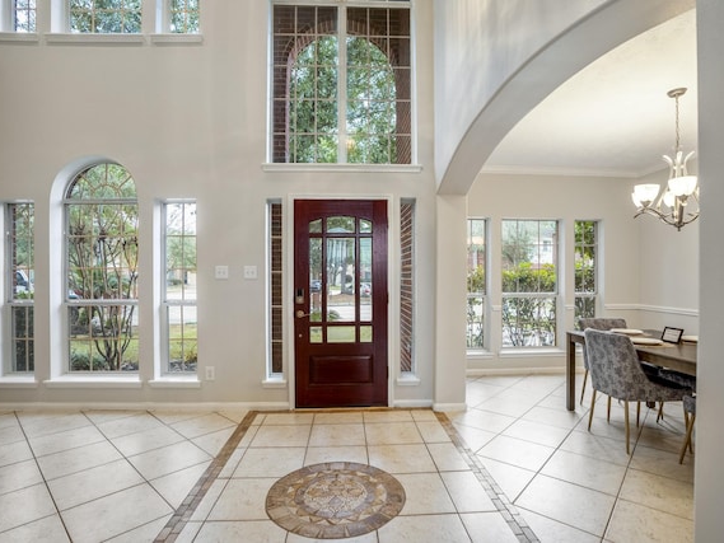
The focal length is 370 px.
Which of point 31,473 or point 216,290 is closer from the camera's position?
point 31,473

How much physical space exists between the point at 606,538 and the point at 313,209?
3095 millimetres

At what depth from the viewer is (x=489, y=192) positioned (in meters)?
4.91

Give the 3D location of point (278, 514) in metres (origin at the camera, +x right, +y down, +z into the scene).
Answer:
(-0.45, 1.32, 2.03)

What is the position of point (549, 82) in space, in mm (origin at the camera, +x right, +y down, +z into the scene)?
(927, -939, 1812)

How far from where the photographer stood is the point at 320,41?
376 cm

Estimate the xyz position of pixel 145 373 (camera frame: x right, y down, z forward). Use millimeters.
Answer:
(-2061, 971, 3584)

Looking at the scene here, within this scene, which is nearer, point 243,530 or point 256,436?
point 243,530

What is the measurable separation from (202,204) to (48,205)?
1.46 m

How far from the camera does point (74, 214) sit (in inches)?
149

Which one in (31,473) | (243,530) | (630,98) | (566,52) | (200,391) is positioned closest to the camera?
(566,52)

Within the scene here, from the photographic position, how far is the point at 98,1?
3.73 meters

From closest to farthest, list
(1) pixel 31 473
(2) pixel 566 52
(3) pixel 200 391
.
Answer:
(2) pixel 566 52 → (1) pixel 31 473 → (3) pixel 200 391

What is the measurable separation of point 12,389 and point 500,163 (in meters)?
5.78

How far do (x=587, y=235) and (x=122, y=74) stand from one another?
5.81 meters

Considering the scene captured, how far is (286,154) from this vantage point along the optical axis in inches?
147

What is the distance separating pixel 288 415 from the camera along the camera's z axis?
11.2 feet

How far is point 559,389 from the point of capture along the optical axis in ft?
13.6

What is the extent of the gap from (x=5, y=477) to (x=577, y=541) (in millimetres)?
3411

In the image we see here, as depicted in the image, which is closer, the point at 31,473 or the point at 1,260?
the point at 31,473

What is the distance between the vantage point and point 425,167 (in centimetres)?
357

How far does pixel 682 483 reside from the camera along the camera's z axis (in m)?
2.28

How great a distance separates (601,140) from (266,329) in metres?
4.02
